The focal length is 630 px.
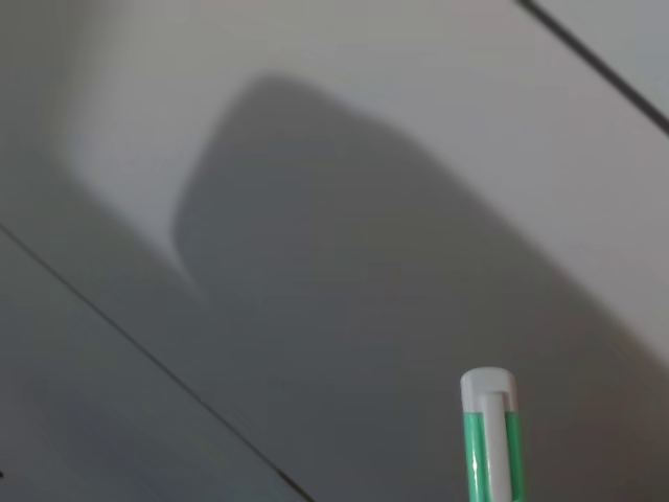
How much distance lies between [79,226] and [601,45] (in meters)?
0.363

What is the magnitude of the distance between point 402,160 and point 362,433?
211 millimetres

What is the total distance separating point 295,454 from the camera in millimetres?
492

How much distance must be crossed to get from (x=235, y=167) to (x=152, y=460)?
347 millimetres

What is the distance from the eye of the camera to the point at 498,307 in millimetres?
344

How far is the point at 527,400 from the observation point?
367mm

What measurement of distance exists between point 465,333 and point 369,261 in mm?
68

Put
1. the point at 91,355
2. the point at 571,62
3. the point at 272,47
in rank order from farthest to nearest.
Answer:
the point at 91,355
the point at 272,47
the point at 571,62

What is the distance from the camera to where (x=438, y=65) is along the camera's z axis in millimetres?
305

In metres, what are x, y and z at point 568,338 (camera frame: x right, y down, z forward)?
(0.119, 0.045, 0.335)

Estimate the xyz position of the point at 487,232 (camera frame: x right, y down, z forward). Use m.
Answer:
(0.075, -0.010, 0.326)

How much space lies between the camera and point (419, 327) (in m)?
0.373

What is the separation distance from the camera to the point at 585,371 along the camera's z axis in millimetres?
341

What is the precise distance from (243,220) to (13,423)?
45.9 centimetres

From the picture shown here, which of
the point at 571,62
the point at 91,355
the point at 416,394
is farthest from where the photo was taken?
the point at 91,355

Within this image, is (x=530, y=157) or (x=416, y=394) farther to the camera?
(x=416, y=394)

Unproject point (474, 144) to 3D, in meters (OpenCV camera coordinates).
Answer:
(0.066, -0.053, 0.315)

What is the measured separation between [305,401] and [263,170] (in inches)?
6.92

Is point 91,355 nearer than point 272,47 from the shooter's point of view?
No

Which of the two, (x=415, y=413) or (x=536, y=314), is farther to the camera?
(x=415, y=413)

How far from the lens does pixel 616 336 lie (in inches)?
12.84

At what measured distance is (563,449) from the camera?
372 millimetres

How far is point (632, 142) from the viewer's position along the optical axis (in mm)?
285
